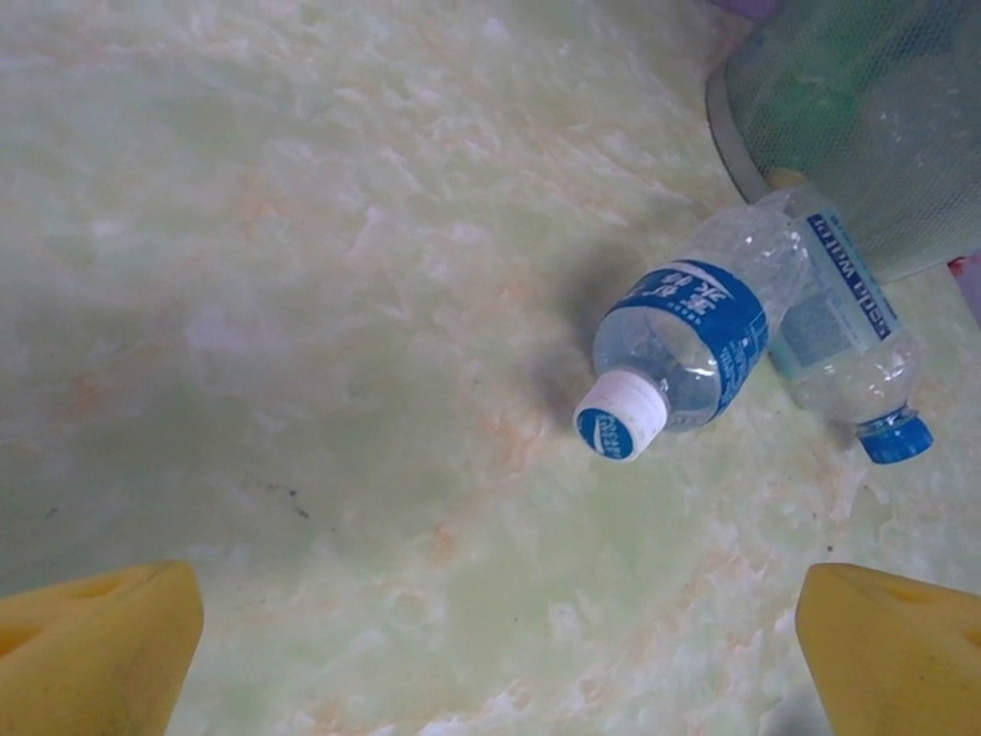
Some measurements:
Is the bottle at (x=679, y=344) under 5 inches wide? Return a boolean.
True

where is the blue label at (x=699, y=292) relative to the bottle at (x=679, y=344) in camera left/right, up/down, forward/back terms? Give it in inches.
Right 0.4 inches, up 0.8 inches, forward 0.4 inches

